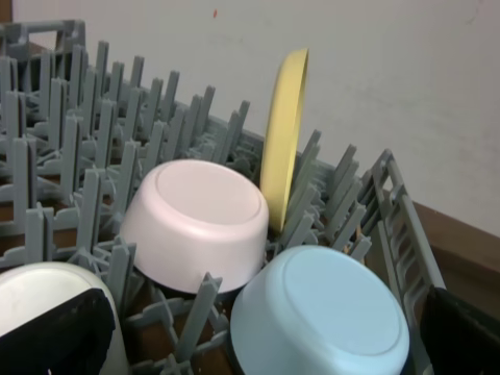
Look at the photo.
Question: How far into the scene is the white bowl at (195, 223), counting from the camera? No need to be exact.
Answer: 9 inches or so.

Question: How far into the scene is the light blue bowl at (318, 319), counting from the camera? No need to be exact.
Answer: 8 inches or so.

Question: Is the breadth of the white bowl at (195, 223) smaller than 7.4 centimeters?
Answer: no

